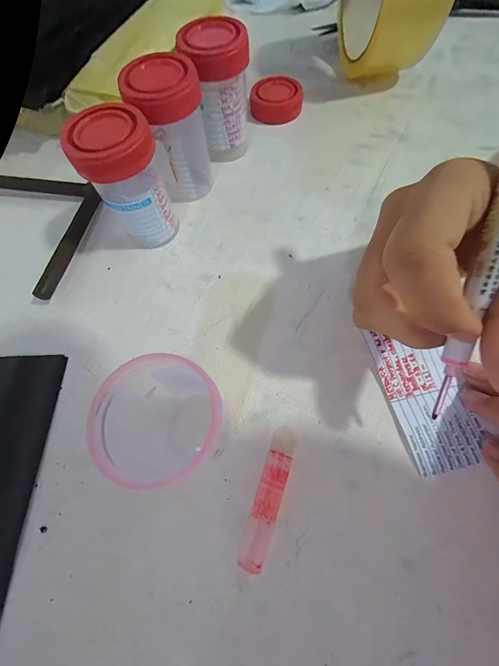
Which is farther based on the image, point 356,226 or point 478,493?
point 356,226

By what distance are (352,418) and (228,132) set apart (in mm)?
208

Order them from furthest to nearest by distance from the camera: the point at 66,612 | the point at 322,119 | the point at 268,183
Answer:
the point at 322,119, the point at 268,183, the point at 66,612

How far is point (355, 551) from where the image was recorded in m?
0.119

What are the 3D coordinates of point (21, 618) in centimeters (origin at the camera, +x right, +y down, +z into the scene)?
(-9.4, 11.8, 11.4)

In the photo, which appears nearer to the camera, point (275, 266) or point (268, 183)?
point (275, 266)

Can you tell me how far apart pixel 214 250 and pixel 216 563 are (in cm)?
16.9

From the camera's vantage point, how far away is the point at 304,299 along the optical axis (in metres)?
0.168

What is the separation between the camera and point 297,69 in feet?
0.864

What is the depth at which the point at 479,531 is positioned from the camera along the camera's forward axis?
0.119m

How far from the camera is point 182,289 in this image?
17.5 cm

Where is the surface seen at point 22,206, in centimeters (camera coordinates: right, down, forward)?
(-17.2, -9.6, 20.9)

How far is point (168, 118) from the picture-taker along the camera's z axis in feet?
0.491

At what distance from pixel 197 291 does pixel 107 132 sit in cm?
9.0

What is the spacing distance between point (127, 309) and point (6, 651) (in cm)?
15.7

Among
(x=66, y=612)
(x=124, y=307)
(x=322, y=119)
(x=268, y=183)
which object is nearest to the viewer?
(x=66, y=612)

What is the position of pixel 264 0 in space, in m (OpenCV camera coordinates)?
(0.017, -0.368, 0.305)

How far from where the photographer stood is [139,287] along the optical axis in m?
0.178

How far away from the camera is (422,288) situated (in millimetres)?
86

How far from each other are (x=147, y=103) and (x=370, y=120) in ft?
0.592

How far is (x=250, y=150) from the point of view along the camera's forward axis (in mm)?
222

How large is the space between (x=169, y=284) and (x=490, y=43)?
375 millimetres

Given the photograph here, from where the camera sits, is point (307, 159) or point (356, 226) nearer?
point (356, 226)
